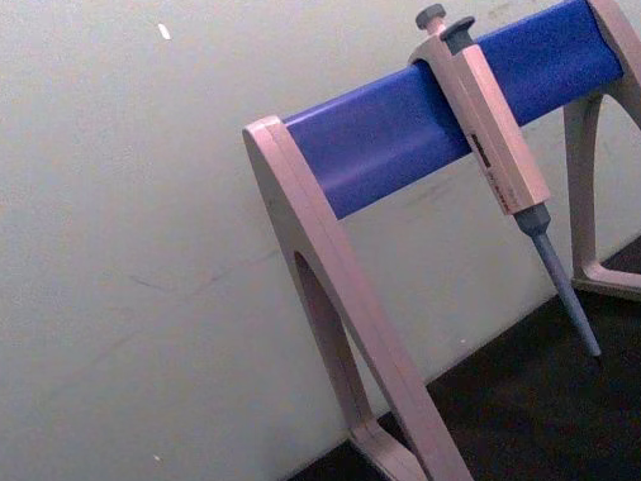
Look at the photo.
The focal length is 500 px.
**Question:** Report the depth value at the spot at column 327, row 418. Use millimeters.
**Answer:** 427 millimeters

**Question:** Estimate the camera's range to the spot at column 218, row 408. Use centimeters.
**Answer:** 39.6 centimeters

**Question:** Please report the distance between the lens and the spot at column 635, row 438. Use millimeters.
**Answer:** 242 millimeters

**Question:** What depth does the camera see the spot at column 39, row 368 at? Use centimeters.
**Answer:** 35.0 centimeters

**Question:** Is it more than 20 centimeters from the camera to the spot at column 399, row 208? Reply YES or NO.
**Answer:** YES

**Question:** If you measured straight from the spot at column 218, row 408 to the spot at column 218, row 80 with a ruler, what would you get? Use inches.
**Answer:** 9.9 inches

